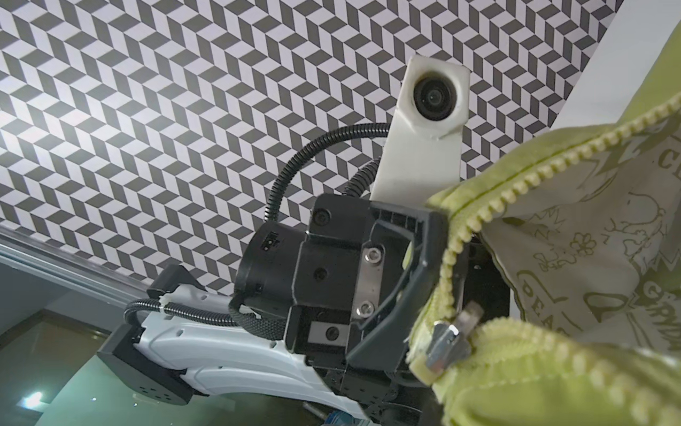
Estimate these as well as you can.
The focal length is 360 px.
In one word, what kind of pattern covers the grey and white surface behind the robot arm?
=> Geometric
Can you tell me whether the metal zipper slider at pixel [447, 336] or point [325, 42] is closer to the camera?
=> the metal zipper slider at pixel [447, 336]
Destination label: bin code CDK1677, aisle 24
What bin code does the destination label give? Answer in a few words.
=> Bin code CDK1677
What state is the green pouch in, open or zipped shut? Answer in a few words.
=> Unzipped and open
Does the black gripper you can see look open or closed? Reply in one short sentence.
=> It looks closed on the edge of the green fabric.
